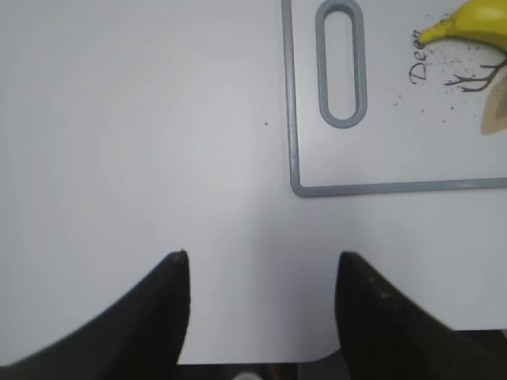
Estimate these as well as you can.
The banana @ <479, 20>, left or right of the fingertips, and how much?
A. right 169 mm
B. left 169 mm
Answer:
A
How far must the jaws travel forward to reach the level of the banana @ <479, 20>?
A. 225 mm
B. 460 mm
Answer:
A
